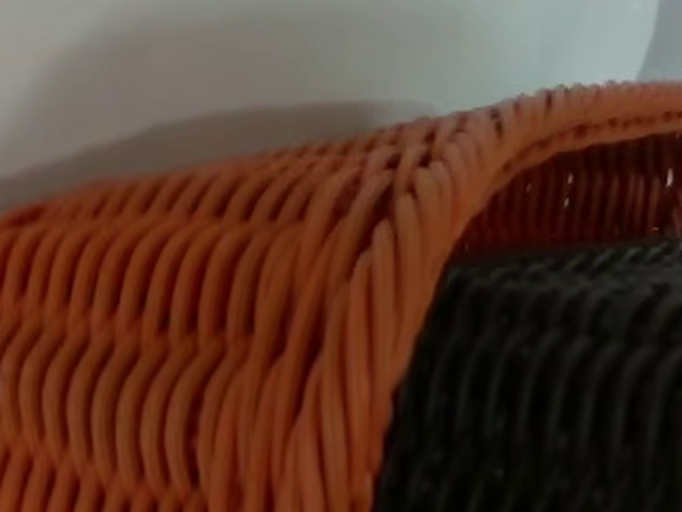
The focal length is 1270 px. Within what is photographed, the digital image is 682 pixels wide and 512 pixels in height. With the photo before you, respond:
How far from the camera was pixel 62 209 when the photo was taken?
21.6cm

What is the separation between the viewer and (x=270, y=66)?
0.320 metres

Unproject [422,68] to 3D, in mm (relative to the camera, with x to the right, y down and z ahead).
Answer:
(26, -60, 412)

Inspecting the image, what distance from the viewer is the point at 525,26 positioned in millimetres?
496

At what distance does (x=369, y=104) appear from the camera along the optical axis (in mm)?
381

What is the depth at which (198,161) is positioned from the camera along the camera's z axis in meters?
0.300

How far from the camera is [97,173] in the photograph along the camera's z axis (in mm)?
266

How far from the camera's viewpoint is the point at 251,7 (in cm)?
30.2

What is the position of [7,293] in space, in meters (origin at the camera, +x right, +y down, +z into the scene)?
(-0.051, 0.006, 0.199)

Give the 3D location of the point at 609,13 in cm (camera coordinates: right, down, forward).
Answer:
(12.9, -11.6, 61.3)

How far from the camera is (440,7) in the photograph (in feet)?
1.348

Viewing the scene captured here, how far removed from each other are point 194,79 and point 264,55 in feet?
0.098

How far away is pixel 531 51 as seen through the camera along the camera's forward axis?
20.28 inches
